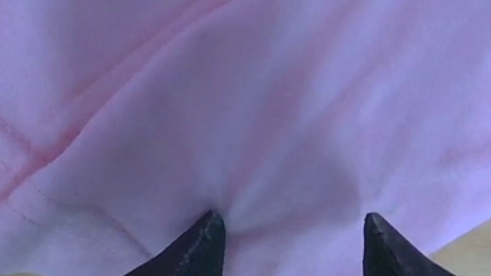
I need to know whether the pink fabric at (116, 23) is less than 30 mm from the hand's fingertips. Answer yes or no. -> No
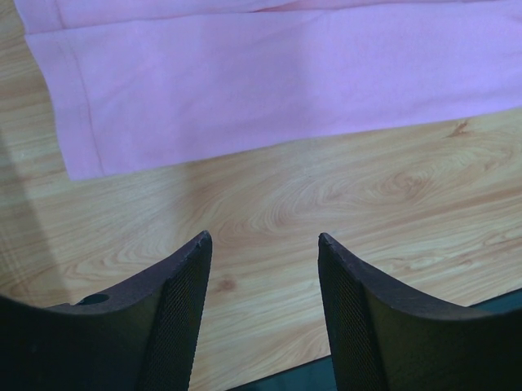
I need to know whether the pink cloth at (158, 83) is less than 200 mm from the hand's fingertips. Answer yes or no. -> Yes
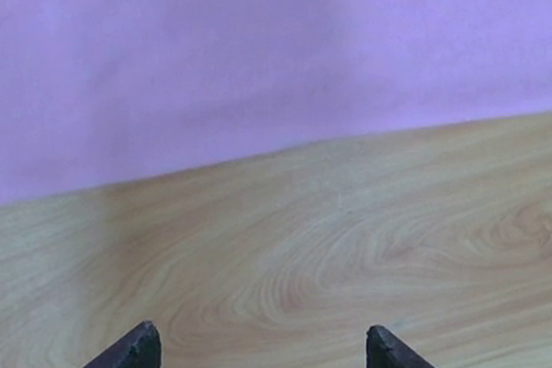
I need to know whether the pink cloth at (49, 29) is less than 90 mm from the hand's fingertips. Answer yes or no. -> No
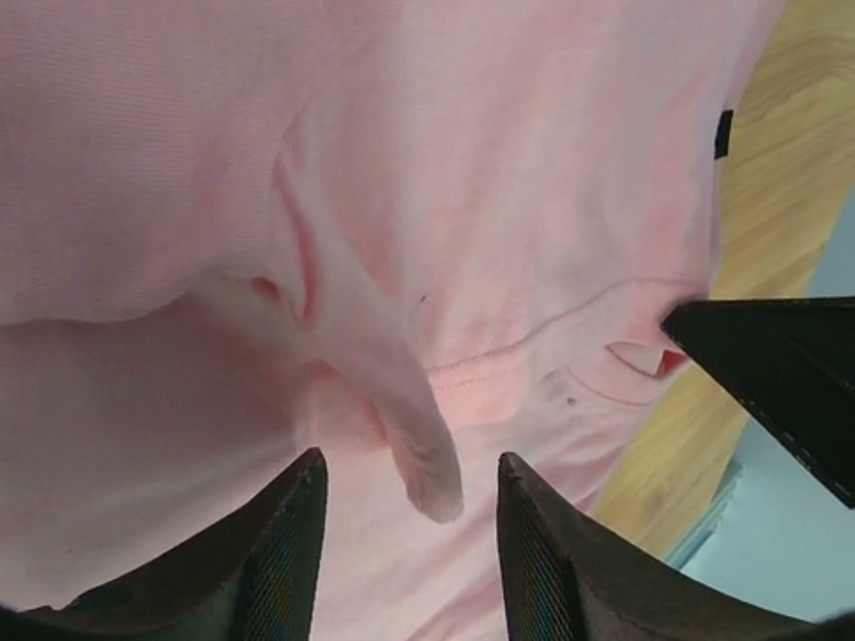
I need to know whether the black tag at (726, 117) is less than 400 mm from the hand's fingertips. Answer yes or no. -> Yes
